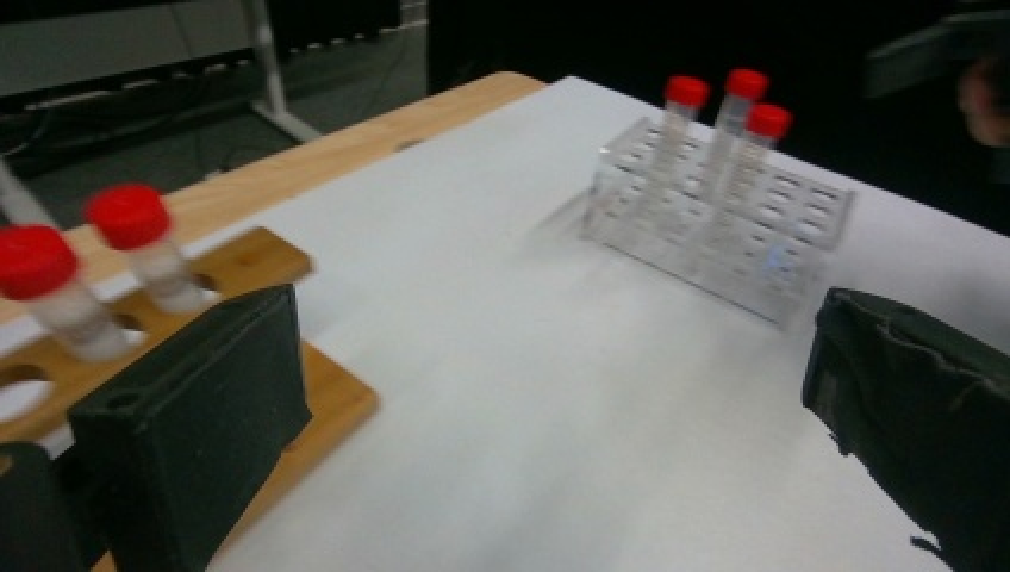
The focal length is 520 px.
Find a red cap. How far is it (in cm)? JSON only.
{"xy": [36, 256], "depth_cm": 14.1}
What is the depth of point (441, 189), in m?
0.426
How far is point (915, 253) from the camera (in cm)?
42.5
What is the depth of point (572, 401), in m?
0.283
